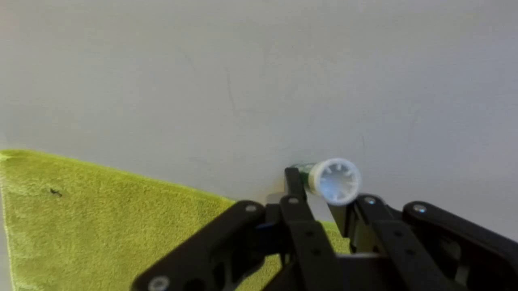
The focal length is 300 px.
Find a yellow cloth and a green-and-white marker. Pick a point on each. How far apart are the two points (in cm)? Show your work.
Yellow cloth: at (98, 218), depth: about 25.5 cm
Green-and-white marker: at (332, 177), depth: about 15.2 cm
Gap in the image plane: about 18.2 cm
Depth gap = 25.5 - 15.2 = 10.3 cm
Straight-line distance = sqrt(gap in the image plane^2 + depth gap^2) = sqrt(18.2^2 + 10.3^2) = 20.9 cm
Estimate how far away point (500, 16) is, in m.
0.20
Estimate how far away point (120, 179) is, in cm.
24.0
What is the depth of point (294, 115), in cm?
22.4
